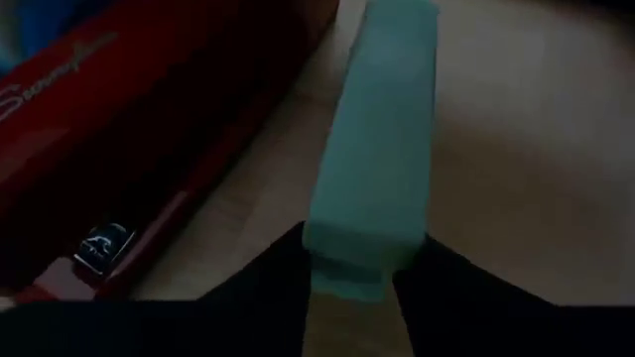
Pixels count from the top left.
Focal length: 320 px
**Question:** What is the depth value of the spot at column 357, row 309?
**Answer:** 0.121 metres.

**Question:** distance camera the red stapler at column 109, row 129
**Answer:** 0.089 metres.

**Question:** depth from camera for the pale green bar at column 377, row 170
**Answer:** 0.082 metres.

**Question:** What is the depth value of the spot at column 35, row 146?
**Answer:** 0.080 metres.

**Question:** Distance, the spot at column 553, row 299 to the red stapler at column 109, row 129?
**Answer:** 0.166 metres.

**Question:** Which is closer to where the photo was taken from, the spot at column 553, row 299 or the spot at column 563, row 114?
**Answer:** The spot at column 553, row 299.

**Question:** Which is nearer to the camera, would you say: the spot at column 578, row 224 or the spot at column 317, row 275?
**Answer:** The spot at column 317, row 275.

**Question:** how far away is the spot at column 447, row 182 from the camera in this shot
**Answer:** 0.143 metres.

